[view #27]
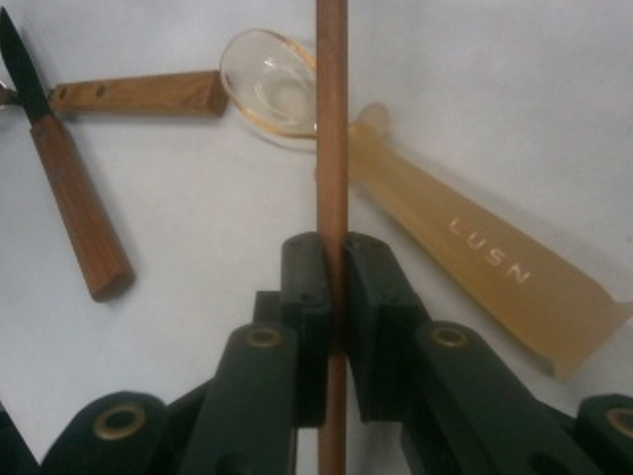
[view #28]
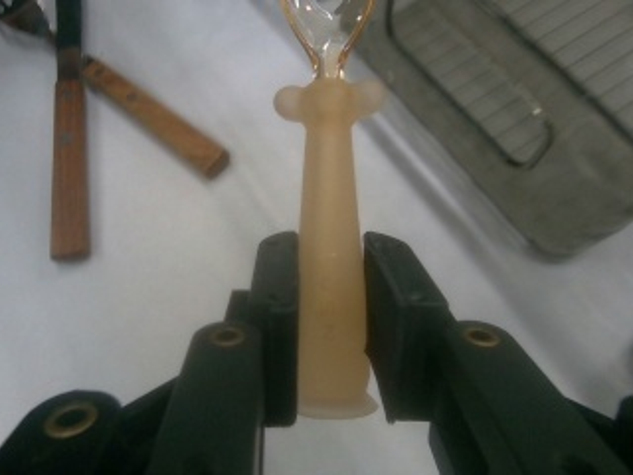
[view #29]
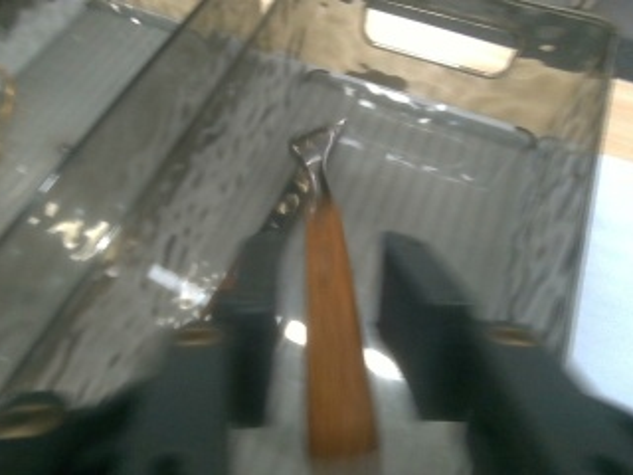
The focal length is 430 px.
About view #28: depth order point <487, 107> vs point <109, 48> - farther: point <109, 48>
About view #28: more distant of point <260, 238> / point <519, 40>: point <260, 238>
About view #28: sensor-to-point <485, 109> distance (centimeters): 20.5
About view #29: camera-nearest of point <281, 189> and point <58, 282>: point <58, 282>
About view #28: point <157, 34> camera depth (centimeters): 23.7
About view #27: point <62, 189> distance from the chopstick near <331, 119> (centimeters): 13.1
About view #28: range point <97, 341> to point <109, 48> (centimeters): 16.4
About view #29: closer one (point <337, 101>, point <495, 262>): point <495, 262>
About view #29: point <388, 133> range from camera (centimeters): 26.5
